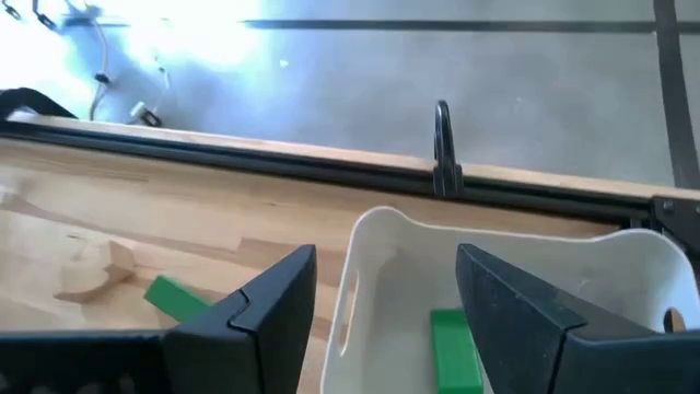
<question>If the robot shifts sideways to the camera's left, does it go toward or away from the white plastic bin at <626, 269>?
[1] away from
[2] toward</question>
<answer>[1] away from</answer>
<question>Which side edge of the image, right or left, would the white plastic bin at <626, 269> reach if pushed sideways along the longest route out?
[1] left
[2] right</question>
<answer>[1] left</answer>
